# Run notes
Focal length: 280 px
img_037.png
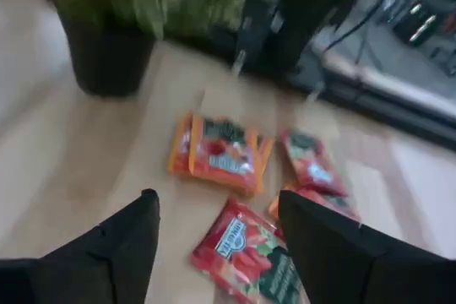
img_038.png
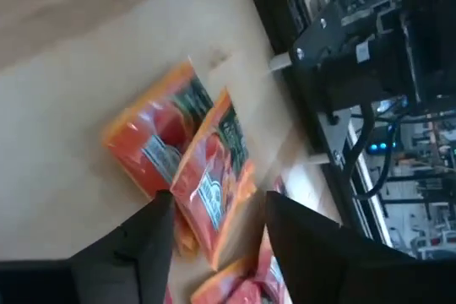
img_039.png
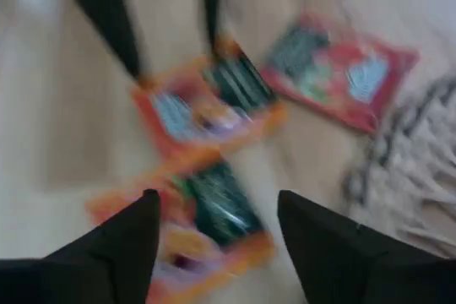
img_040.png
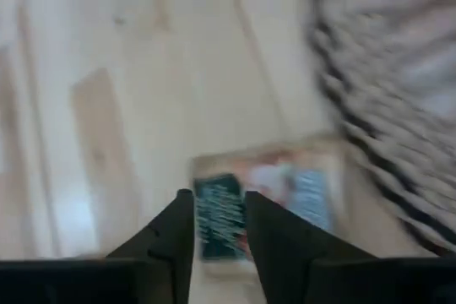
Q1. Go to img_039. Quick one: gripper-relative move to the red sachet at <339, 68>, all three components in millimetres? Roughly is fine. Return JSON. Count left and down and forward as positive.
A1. {"left_mm": -79, "down_mm": -46, "forward_mm": 81}

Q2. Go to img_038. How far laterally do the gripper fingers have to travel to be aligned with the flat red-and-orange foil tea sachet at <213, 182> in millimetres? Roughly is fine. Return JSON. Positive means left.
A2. {"left_mm": 1}

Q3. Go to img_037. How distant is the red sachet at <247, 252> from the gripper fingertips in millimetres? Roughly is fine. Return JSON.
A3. {"value_mm": 108}

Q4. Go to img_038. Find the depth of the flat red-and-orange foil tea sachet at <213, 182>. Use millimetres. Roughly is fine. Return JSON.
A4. {"value_mm": 133}

